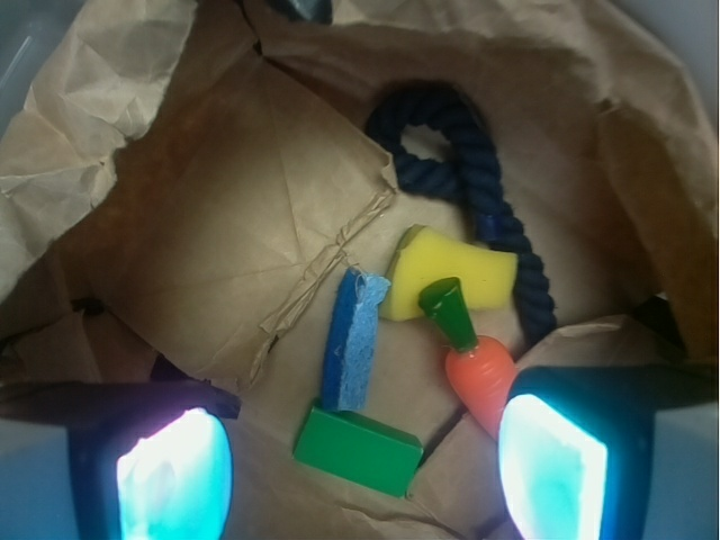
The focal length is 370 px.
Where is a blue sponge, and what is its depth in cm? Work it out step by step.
Location: (354, 341)
Opposite edges: (337, 411), (366, 273)
Size in pixels = √((366 - 337)² + (411 - 273)²) = 141 px
Actual size ≈ 6.4 cm
Distance from the camera = focal length · actual size / size in pixels = 370 · 6.4 / 141 = 16.8 cm
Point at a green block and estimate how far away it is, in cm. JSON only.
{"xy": [359, 451], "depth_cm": 18.2}
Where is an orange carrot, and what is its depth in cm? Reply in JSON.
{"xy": [478, 381], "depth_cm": 16.0}
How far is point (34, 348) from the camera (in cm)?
10.6
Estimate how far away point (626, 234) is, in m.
0.170
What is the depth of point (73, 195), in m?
0.085
